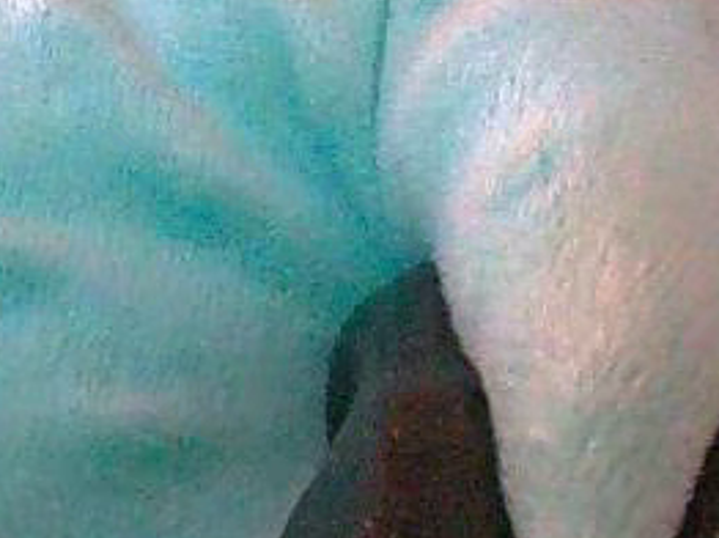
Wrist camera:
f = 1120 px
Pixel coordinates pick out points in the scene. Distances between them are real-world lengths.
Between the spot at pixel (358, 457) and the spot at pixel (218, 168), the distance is 4.4 centimeters.
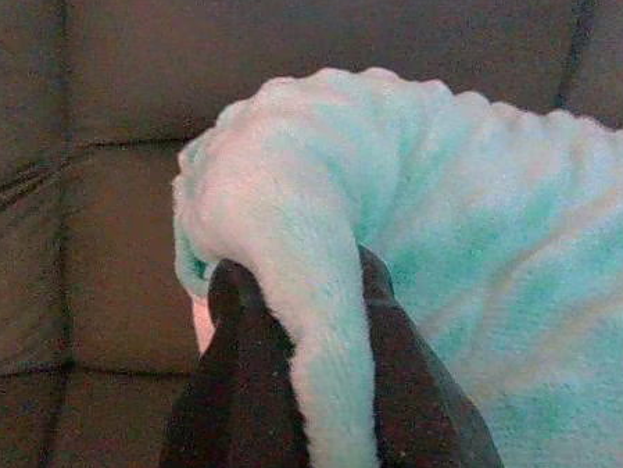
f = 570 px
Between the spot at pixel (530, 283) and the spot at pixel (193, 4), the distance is 43.5 centimeters.
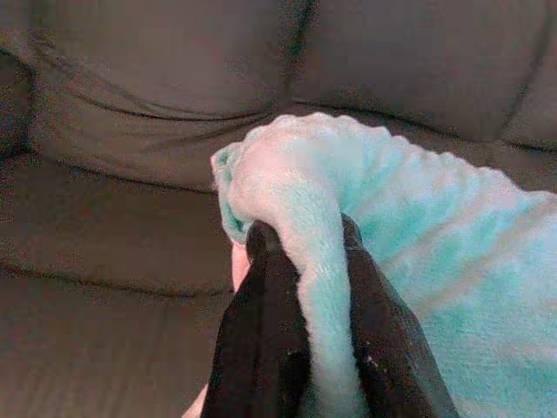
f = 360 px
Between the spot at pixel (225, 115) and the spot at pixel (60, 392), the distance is 50.9 centimeters.
